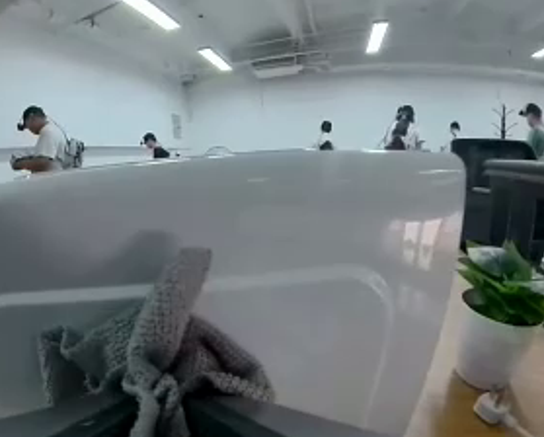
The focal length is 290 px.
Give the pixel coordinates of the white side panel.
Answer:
(353,266)

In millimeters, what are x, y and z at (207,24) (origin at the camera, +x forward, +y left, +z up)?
(4287, 850, 3143)

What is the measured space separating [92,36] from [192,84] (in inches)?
104.59

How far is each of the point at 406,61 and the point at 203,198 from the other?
622.3 cm

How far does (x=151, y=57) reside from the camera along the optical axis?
14.870ft

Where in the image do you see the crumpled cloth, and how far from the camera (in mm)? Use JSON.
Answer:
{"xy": [151, 346], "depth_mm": 87}

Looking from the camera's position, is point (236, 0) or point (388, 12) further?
point (388, 12)

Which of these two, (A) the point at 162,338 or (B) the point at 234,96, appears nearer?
(A) the point at 162,338

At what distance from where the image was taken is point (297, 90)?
18.594 feet

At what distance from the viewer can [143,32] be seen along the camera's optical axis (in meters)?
3.802

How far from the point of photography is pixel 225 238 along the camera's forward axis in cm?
10.0

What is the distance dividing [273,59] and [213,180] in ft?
19.812

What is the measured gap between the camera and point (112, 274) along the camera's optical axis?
92mm

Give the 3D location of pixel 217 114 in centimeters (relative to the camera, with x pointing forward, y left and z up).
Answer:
(589.2, 103.9, 215.7)

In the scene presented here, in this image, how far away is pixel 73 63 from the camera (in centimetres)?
308.1

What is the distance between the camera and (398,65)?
16.984ft

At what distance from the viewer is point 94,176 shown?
87 mm

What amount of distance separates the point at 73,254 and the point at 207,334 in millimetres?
57

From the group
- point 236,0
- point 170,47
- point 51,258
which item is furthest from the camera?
point 170,47
